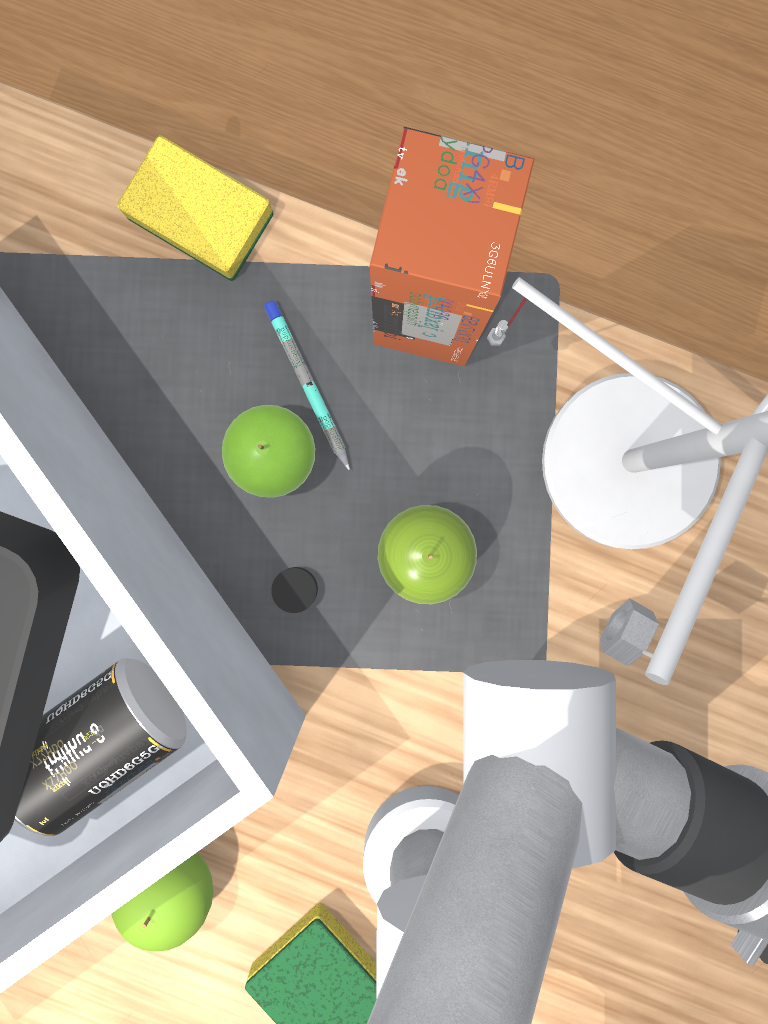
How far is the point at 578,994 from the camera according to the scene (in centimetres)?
57.9

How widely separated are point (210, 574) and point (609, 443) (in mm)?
311

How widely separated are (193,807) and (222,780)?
0.03 m

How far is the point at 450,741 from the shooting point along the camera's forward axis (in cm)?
58.0

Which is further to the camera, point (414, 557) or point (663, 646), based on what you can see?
point (414, 557)

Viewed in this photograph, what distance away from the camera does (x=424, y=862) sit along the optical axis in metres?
0.49

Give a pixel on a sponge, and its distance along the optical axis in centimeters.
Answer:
[195, 208], 55.8 centimeters

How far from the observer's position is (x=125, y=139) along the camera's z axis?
1.916 feet

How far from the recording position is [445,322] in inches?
18.62

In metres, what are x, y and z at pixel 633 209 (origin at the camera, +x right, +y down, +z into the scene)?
(0.445, -0.540, 1.386)

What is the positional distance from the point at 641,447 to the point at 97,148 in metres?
0.46

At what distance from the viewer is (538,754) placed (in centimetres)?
33.1

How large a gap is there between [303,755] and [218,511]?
0.19 meters

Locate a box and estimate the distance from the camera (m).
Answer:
(444, 244), 0.399 m

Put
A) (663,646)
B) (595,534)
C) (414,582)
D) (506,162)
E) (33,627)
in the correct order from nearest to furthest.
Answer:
(663,646) < (506,162) < (33,627) < (414,582) < (595,534)

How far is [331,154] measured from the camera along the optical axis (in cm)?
138.7

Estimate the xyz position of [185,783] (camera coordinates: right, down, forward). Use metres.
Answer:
(-0.145, 0.199, 0.568)

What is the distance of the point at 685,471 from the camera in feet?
1.86

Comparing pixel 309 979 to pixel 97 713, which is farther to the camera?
pixel 309 979
